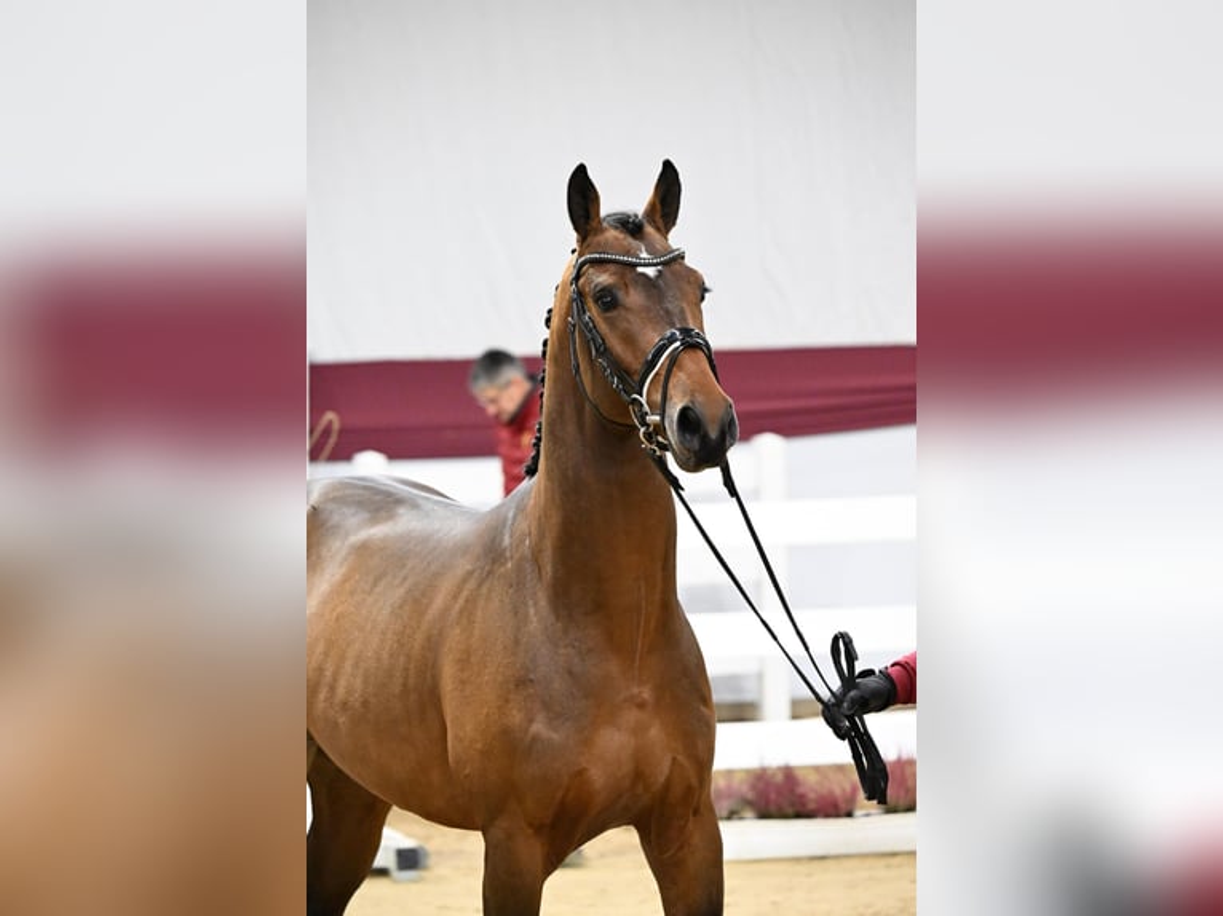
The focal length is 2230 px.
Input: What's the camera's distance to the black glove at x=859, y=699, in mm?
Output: 4569 millimeters
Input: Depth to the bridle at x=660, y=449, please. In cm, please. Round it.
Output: 451 centimeters
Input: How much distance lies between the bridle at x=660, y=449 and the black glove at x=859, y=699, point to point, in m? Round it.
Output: 0.66 meters
